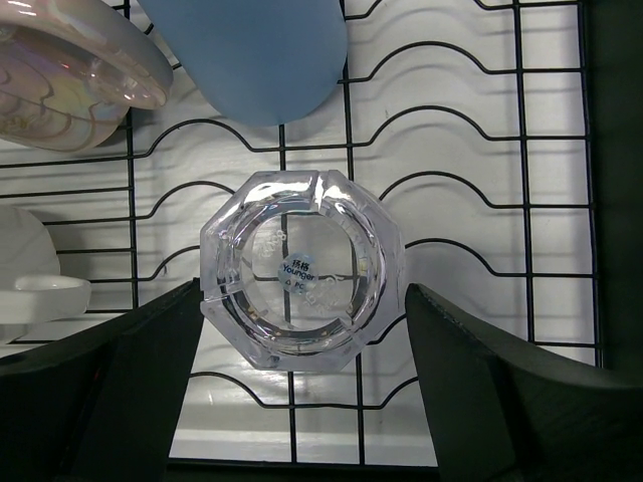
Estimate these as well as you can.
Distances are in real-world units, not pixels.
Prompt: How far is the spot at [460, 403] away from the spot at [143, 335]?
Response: roughly 0.08 metres

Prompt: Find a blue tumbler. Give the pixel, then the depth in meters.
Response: [252, 51], 0.15 metres

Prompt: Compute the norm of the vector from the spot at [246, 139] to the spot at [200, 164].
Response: roughly 0.03 metres

